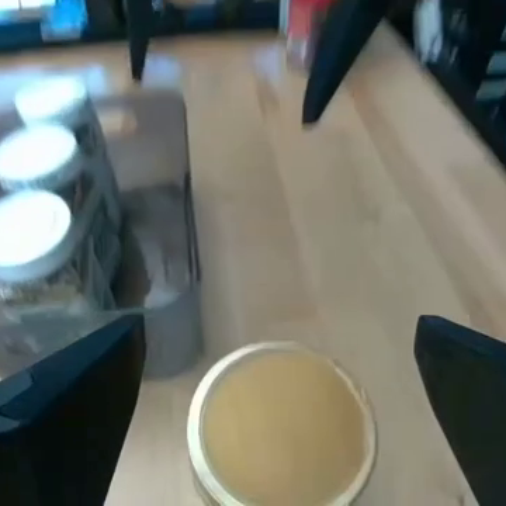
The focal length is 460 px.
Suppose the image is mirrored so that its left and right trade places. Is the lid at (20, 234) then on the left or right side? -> Right.
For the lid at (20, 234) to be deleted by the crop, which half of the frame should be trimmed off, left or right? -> Left.
